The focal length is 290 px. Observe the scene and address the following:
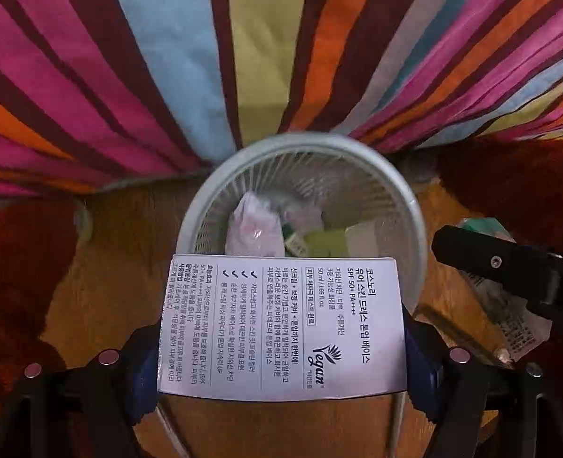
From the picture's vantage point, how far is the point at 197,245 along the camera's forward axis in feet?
0.871

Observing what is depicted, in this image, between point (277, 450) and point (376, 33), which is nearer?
point (376, 33)

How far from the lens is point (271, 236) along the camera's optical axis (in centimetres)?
37.6

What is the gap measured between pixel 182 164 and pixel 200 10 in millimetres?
182

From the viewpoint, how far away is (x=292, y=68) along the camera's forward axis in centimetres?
13.3

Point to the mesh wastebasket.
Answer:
(406,222)

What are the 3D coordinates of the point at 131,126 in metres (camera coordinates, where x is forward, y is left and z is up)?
(0.146, 0.088, 0.060)

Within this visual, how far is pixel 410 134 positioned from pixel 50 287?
0.419 meters

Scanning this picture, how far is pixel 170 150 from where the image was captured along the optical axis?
201 millimetres

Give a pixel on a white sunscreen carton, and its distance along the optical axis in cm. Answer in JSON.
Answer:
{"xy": [281, 328], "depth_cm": 8.5}

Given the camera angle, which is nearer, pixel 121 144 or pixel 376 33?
pixel 376 33

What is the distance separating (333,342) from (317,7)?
126 mm

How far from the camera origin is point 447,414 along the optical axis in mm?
49

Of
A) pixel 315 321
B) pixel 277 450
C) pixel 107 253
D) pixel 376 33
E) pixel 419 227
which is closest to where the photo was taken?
pixel 315 321

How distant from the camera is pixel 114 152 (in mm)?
176

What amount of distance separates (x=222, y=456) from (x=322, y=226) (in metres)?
0.556

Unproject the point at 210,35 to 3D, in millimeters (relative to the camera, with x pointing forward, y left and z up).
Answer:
(96, 29, 79)

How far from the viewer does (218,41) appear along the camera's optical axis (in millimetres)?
102

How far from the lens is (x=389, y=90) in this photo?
0.528 feet
